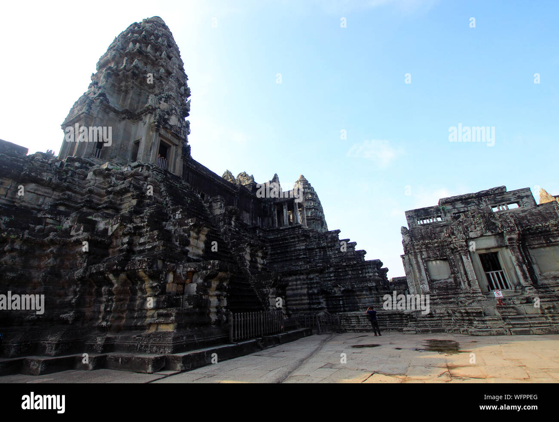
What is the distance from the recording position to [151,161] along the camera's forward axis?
45.4 ft

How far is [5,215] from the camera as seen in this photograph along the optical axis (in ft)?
24.3

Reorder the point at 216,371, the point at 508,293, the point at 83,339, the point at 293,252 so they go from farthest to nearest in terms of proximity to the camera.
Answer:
the point at 293,252
the point at 508,293
the point at 83,339
the point at 216,371

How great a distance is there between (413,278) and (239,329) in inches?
487

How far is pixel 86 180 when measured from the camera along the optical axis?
10.1 m

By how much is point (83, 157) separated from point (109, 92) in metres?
5.67

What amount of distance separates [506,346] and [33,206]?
46.6ft

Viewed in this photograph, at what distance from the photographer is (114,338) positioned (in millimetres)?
6324

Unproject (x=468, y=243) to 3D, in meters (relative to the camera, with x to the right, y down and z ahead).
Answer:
(10.41, 1.82, 14.44)

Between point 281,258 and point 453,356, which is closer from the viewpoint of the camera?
point 453,356

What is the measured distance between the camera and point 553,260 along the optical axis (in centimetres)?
1317

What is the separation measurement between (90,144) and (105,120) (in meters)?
1.88

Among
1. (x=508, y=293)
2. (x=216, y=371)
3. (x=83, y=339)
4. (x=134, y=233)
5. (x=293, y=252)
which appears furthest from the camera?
(x=293, y=252)

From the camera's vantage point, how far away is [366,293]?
700 inches

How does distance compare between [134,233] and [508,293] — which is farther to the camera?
[508,293]

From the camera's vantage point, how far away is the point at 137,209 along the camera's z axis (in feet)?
29.7

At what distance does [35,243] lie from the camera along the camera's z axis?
23.3ft

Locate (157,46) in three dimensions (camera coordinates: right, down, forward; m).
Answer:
(-8.38, -11.30, 17.97)

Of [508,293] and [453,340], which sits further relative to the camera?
[508,293]

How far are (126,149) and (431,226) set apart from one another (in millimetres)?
19279

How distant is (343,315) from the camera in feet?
47.0

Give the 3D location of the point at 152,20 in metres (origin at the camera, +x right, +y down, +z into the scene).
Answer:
(-9.51, -14.20, 19.52)

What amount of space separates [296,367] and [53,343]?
18.0ft
